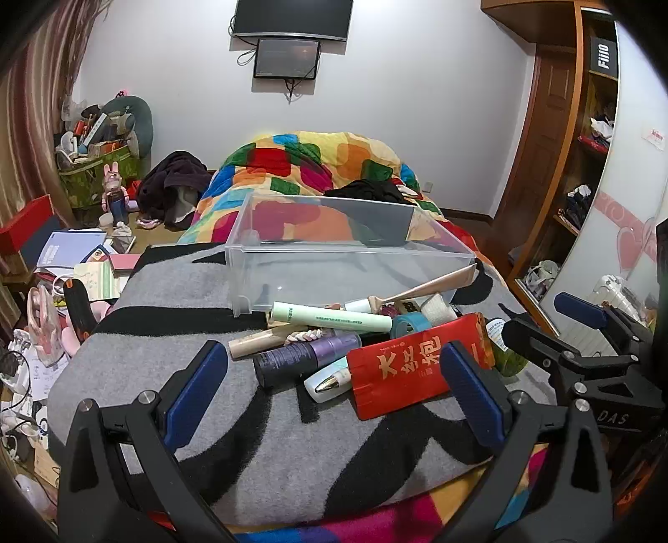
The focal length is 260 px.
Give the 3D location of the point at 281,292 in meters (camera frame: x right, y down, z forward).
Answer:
(-0.050, 0.021, 0.236)

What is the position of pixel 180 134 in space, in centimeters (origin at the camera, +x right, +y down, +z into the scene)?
(-108.0, -94.8, 137.8)

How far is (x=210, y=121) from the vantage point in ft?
4.571

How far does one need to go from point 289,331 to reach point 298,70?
1.679 m

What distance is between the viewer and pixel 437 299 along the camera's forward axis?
0.239 metres

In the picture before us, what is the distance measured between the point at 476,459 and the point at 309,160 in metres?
0.955

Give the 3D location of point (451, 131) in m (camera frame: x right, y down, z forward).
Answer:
(0.961, -1.127, 1.724)

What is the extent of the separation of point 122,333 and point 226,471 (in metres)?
0.164

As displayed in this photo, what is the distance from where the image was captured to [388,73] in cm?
138.8

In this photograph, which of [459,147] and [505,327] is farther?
[459,147]

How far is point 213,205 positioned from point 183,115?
1.242m

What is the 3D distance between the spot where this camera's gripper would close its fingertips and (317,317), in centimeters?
7.7

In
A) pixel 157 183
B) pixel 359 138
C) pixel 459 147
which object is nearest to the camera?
pixel 157 183

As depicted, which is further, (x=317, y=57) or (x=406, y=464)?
(x=317, y=57)

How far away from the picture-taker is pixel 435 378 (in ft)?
0.585

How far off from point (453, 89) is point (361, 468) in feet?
7.370

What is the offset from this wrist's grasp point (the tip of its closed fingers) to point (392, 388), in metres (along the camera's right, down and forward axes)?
(0.043, 0.052, 0.040)

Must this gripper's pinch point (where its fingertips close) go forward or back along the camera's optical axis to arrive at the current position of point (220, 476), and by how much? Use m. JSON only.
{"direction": "back", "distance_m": 0.023}

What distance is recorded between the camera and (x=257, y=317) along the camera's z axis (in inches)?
9.43

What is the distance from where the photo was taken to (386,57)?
130.3 cm

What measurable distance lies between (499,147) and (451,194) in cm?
69.4

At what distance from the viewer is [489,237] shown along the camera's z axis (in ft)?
6.646

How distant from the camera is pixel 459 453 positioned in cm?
13.6

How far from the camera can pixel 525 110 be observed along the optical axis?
1508 millimetres

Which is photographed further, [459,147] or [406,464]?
[459,147]

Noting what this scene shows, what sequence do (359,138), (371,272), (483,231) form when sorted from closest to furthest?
(371,272)
(359,138)
(483,231)

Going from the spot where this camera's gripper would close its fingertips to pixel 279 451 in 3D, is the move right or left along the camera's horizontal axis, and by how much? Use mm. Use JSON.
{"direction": "left", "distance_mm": 35}
